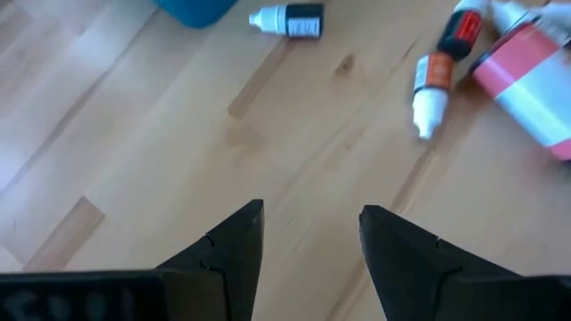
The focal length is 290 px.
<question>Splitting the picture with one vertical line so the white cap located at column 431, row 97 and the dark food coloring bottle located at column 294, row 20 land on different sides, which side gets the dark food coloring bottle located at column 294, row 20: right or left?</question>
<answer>left</answer>
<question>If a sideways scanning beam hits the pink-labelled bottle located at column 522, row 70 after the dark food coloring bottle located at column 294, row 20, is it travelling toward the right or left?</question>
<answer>right</answer>
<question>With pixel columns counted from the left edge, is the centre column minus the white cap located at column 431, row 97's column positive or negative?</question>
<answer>negative</answer>
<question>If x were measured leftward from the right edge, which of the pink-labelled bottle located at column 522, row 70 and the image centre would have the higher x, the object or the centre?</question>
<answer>the centre</answer>
